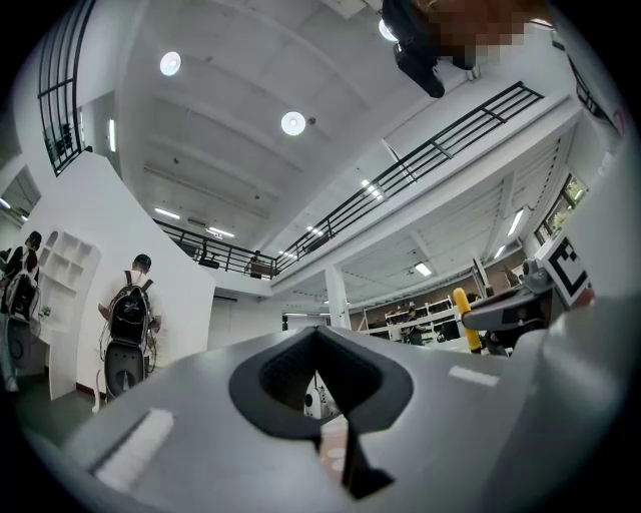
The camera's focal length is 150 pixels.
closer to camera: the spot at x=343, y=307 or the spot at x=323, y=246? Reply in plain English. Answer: Should be the spot at x=343, y=307.
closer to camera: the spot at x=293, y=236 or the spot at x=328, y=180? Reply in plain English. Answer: Should be the spot at x=328, y=180.
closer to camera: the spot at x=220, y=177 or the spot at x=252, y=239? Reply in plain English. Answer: Should be the spot at x=220, y=177.
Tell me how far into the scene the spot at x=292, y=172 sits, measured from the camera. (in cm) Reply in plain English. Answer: The camera is 511 cm from the spot at x=292, y=172.
